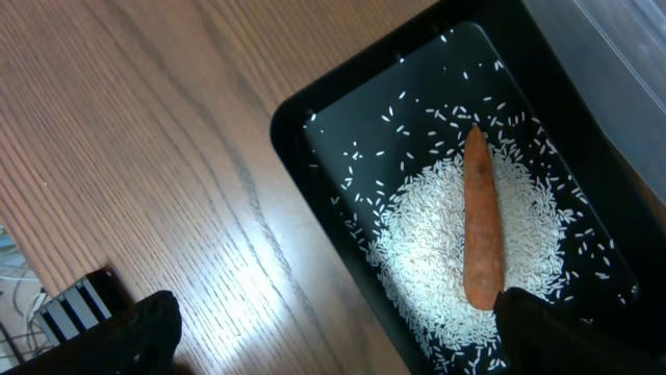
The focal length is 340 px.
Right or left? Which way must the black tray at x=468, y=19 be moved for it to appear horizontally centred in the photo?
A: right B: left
B: left
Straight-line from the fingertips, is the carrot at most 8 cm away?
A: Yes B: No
B: No
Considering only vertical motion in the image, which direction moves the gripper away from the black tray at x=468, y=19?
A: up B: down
B: down
